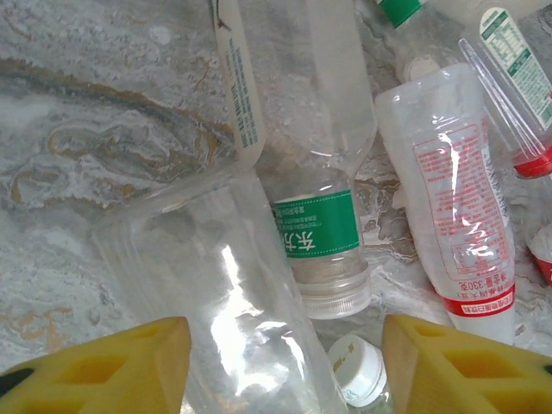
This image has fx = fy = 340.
- Depth to the spot at pixel (358, 366), please.
- The depth is 16 cm.
- Tell me how far it is between the spot at pixel (308, 399) and the whitish red-labelled bottle at pixel (453, 216).
- About 13 cm apart.
- Where along the depth axis is the whitish red-labelled bottle at pixel (453, 216), counting from the camera?
- About 18 cm from the camera.
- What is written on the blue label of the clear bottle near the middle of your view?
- The label on that clear bottle is green rather than blue, and it has white Chinese characters on it.
- For this image, determine the depth of the spot at pixel (124, 28).
- Depth: 17 cm.
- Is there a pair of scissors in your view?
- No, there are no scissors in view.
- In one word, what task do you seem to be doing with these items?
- Sorting
